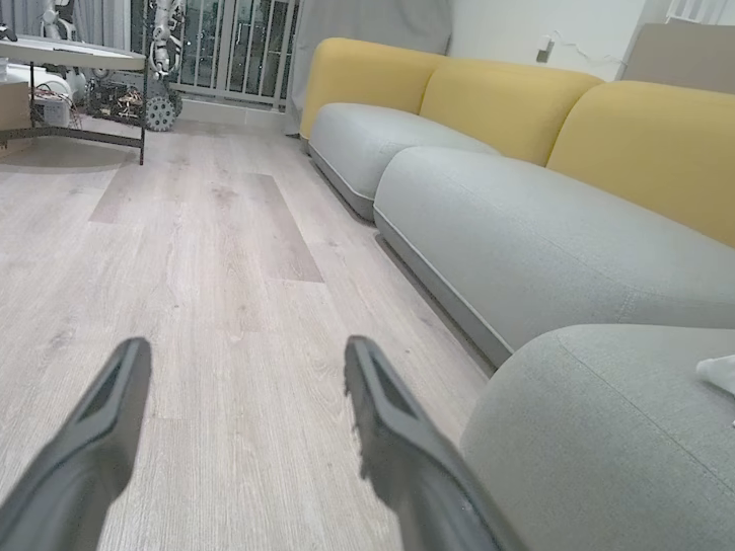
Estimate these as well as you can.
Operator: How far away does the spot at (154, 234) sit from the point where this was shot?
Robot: 1.49 m
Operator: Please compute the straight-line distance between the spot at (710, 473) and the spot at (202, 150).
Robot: 2.62 m
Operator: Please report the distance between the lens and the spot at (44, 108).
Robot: 2.34 m
